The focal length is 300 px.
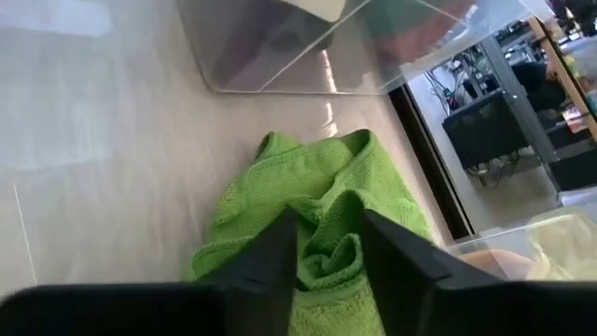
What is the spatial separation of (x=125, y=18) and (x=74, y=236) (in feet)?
0.432

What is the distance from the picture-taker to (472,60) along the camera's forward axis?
2886mm

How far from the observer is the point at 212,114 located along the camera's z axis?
7.58 inches

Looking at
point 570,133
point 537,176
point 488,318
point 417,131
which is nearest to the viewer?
point 488,318

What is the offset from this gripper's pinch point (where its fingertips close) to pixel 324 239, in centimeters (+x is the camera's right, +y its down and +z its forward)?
(0.0, 1.2, 2.4)

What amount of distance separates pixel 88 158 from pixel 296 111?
0.146 m

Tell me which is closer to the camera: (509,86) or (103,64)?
(103,64)

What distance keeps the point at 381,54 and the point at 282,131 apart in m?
0.094

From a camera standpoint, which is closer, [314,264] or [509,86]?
[314,264]

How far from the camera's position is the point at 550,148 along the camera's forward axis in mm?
2363

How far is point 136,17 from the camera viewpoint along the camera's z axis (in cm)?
18.6

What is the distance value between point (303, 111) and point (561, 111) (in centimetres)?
298.4

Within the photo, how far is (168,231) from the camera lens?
0.493 feet

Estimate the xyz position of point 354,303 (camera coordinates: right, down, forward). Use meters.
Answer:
(0.019, 0.049, 0.109)

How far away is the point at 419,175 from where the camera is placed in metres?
0.324

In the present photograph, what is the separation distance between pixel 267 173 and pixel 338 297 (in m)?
0.085

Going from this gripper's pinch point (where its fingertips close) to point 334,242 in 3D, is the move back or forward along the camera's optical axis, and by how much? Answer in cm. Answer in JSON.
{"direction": "forward", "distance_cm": 2.4}

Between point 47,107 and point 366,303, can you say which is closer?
point 366,303

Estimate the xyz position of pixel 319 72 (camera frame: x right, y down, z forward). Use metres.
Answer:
(0.014, -0.071, 0.221)

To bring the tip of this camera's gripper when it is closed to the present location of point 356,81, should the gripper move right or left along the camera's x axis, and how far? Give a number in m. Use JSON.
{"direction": "right", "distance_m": 0.038}

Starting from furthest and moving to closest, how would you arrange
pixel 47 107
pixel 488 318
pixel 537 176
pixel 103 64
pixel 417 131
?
1. pixel 537 176
2. pixel 417 131
3. pixel 103 64
4. pixel 47 107
5. pixel 488 318

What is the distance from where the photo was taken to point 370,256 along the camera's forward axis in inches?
3.65

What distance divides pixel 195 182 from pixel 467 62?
11.123 feet

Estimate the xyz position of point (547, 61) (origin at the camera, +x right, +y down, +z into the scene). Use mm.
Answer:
(2024, -887, 2459)

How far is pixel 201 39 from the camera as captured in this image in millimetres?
194

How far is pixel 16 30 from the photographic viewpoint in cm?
14.3

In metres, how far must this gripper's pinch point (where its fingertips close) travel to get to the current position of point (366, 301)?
0.033
